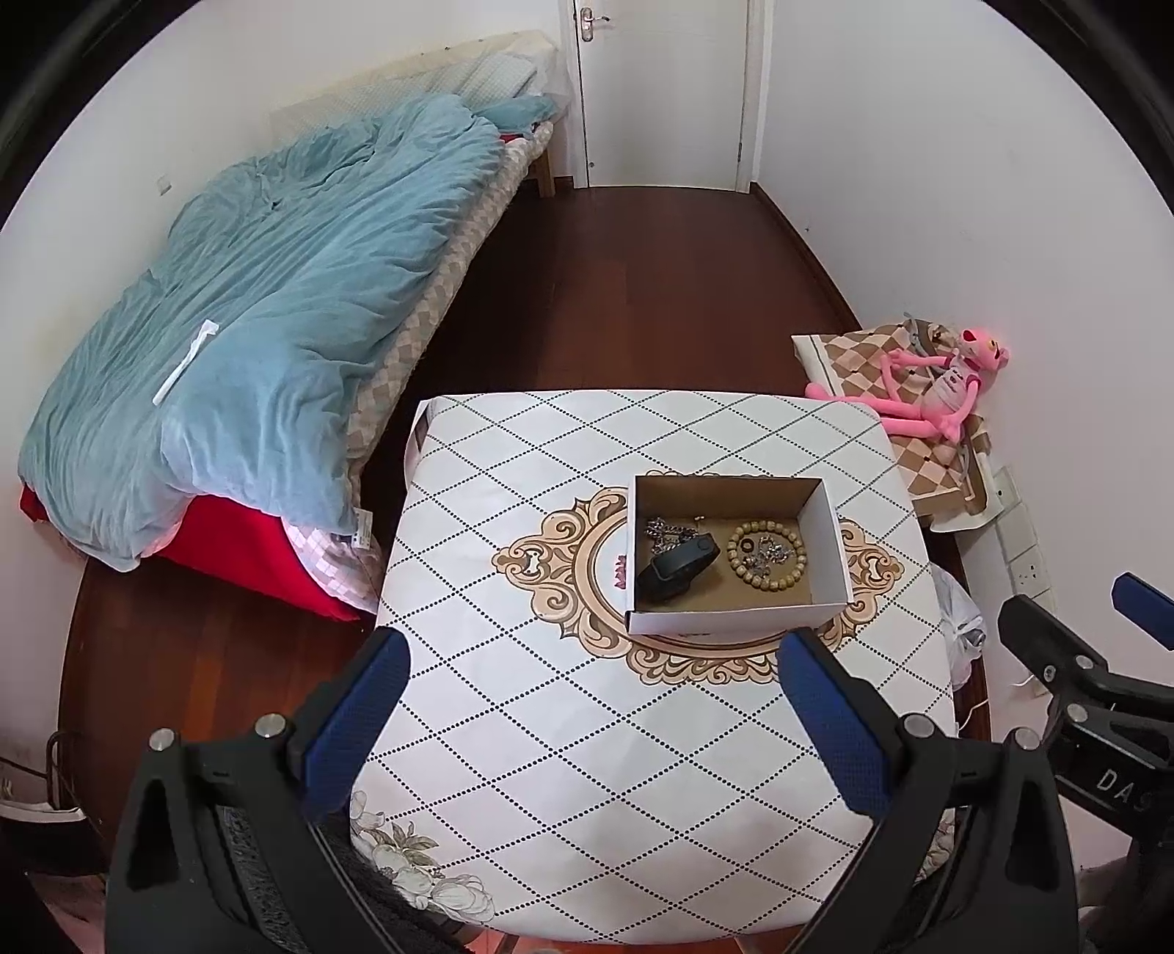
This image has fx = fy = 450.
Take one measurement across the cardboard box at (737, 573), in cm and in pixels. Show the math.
Real size: about 14.7 cm
Edge pixels: (737, 642), (739, 476)
Apparent size = sqrt((739 - 737)^2 + (642 - 476)^2) = 166 px
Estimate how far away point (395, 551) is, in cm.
43.5
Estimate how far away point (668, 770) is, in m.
0.32
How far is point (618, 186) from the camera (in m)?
1.98
